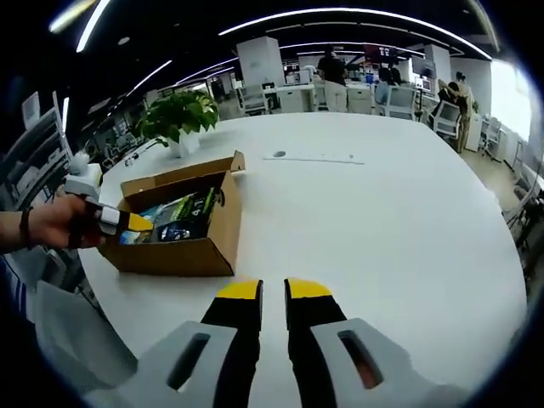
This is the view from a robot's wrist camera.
(1) Which one is deeper in the image, the spot at pixel (342, 140) or the spot at pixel (365, 101)?
Solution: The spot at pixel (365, 101)
(2) How far is the spot at pixel (291, 222) from me, looking through this camera? Measure in millimetres.
Solution: 311 mm
(3) Distance to the spot at pixel (175, 82) exceeds distance to the spot at pixel (386, 221) by how much? Measure in millimetres.
Solution: 4222 mm
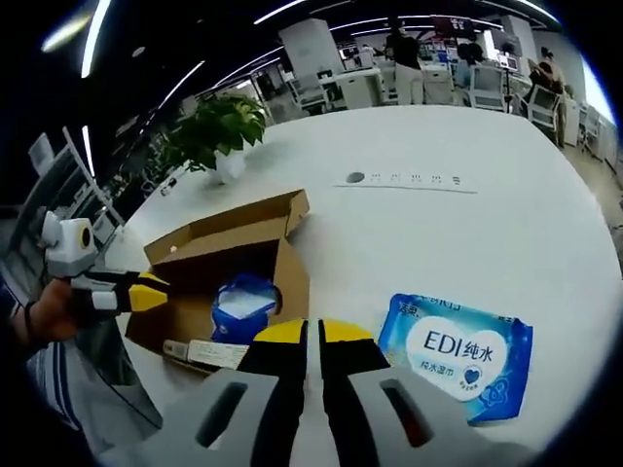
(4) Which one is deeper in the image, the box @ (229, 263) or the flat socket strip @ (409, 179)?
Solution: The flat socket strip
(5) How far is the spot at pixel (280, 77) from me, looking through this camera? Measure in millimetres.
Solution: 4339 mm
(6) Distance to the spot at pixel (413, 89) exceeds distance to the spot at pixel (420, 298) by how much? Measure in millimetres.
Solution: 1626 mm
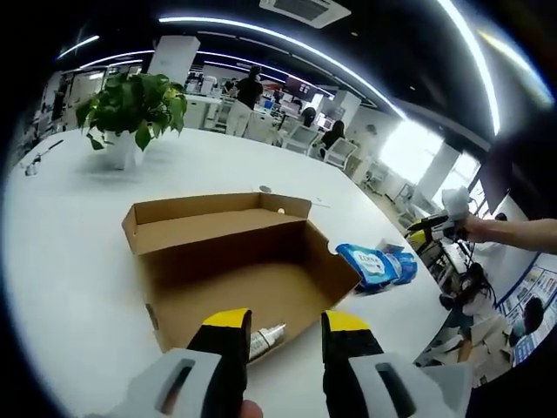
(7) Which one is deeper in the image, the spot at pixel (323, 91) or the blue wipes pack @ (370, 266)?
Solution: The spot at pixel (323, 91)
(8) How far is the small white tube @ (264, 340) from me, looking through this camera? Measure in millimetres.
Solution: 199 mm
(9) Distance to the spot at pixel (325, 88) exceeds distance to the spot at pixel (256, 93) by how much? Measure in millimetres.
Solution: 2611 mm
